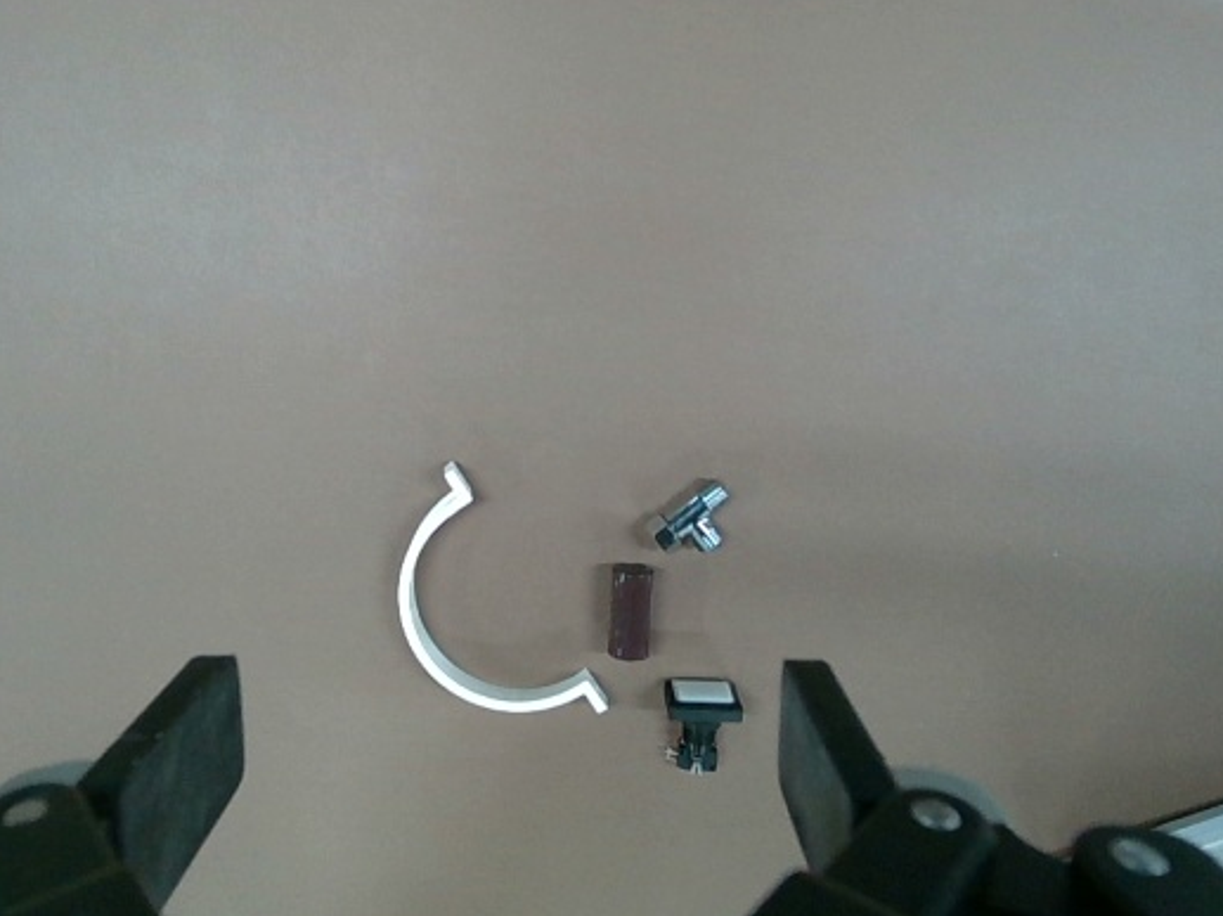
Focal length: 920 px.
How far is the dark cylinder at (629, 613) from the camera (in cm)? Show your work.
Real span: about 6.5 cm
Endpoints: (628, 659), (632, 564)
Apparent span = sqrt((632 - 628)^2 + (659 - 564)^2) = 95 px
Depth = focal length * real span / apparent span = 920 * 6.5 / 95 = 62.9 cm
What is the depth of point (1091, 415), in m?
0.650
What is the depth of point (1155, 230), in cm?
64.4
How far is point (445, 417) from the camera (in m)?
0.636
